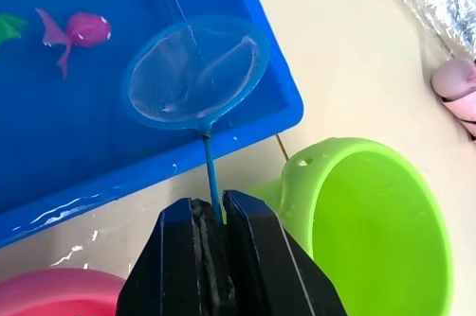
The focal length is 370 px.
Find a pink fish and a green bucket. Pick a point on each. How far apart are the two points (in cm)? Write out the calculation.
Pink fish: pixel (89, 30), depth ≈ 20.4 cm
Green bucket: pixel (399, 295), depth ≈ 21.1 cm
Difference across the image ≈ 23.1 cm
Depth difference = 21.1 - 20.4 = 0.7 cm
Distance = √(difference across the image² + depth difference²) = √(23.1² + 0.7²) = 23.1 cm
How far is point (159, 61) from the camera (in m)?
0.194
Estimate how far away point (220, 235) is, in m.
0.076
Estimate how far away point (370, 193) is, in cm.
22.5
